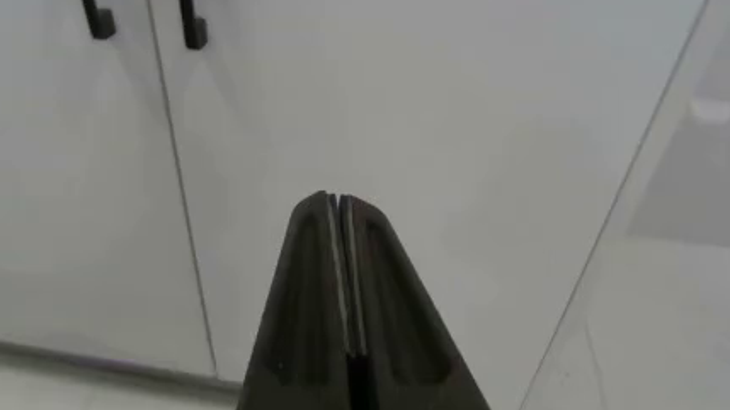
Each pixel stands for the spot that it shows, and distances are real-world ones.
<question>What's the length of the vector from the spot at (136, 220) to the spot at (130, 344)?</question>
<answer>24.6 cm</answer>
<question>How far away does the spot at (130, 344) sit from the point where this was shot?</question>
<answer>73.4 cm</answer>
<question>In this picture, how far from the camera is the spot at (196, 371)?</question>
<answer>75.7 cm</answer>
